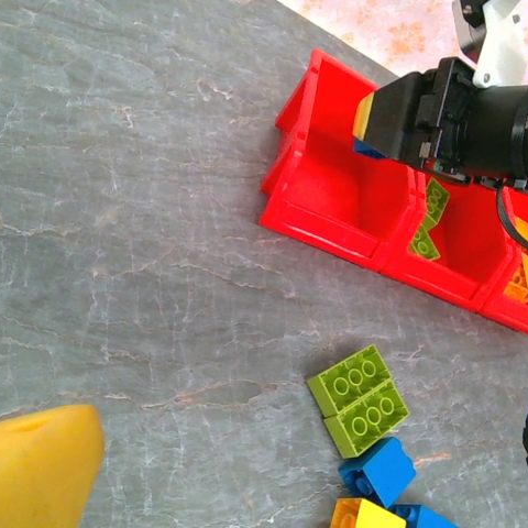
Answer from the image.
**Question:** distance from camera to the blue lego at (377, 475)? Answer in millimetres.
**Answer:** About 300 mm

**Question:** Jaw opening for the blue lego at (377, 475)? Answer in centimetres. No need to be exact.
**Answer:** About 5 cm

